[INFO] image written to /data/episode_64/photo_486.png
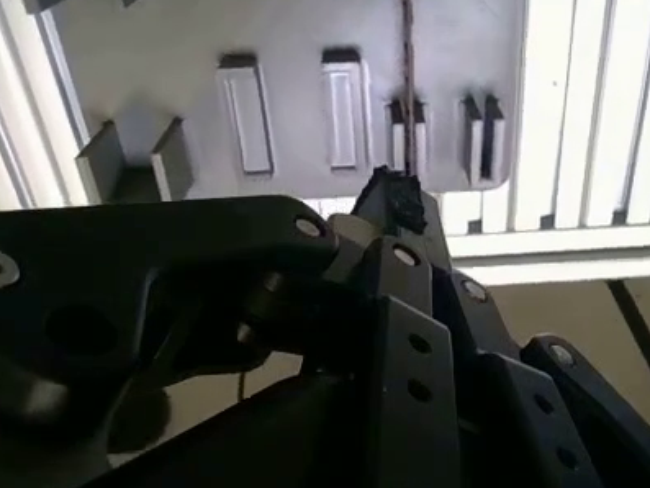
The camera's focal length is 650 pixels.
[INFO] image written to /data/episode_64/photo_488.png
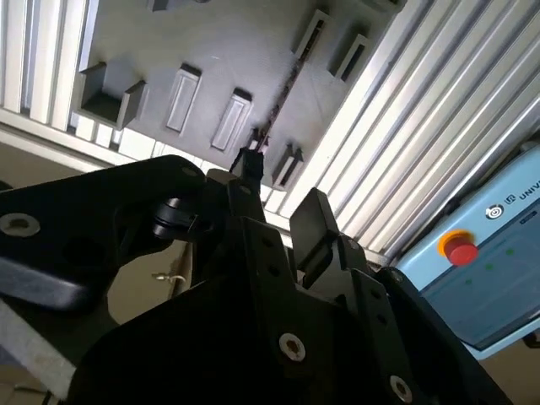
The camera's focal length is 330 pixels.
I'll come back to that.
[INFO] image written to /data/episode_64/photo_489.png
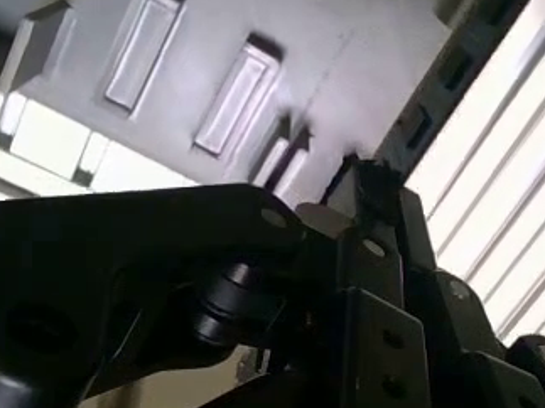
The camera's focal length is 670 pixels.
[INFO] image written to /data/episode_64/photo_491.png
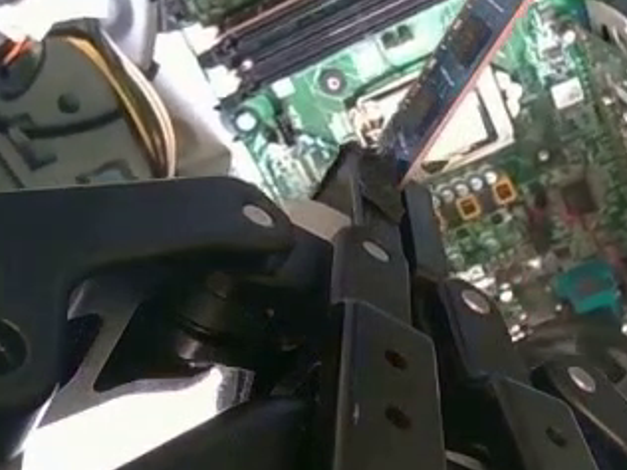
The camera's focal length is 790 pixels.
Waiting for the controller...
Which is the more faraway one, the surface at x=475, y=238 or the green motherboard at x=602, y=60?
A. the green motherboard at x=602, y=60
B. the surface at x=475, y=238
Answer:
B. the surface at x=475, y=238
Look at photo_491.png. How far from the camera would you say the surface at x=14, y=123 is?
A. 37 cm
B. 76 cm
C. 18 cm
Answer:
A. 37 cm
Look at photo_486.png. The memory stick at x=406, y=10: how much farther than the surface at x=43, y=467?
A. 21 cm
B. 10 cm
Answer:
A. 21 cm
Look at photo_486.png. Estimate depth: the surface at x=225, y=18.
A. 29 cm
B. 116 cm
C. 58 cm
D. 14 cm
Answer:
A. 29 cm
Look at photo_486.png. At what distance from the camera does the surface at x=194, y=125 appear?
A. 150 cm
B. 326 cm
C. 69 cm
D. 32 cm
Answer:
D. 32 cm
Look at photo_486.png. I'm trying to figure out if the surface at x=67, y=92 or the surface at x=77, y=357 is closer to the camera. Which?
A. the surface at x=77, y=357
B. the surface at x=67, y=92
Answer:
A. the surface at x=77, y=357
